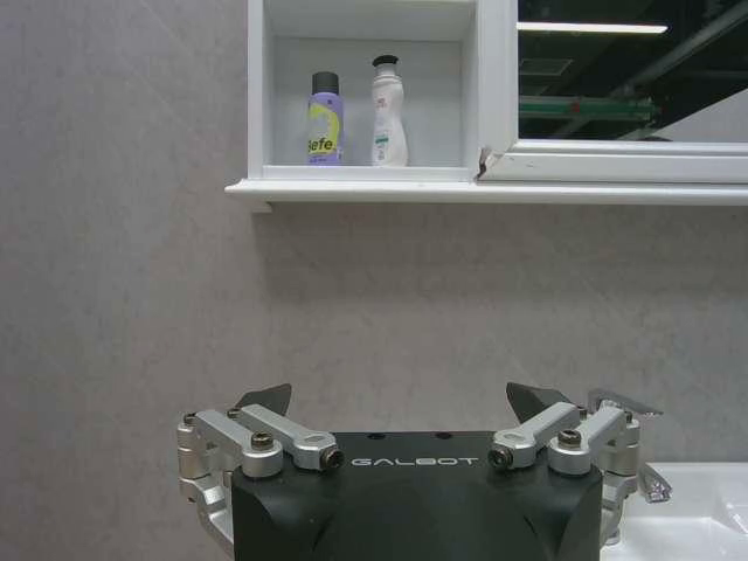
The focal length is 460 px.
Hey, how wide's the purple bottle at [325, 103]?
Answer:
1.7 in.
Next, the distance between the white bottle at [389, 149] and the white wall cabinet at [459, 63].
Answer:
7.8 in.
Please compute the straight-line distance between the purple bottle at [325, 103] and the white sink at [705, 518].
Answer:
30.0 in.
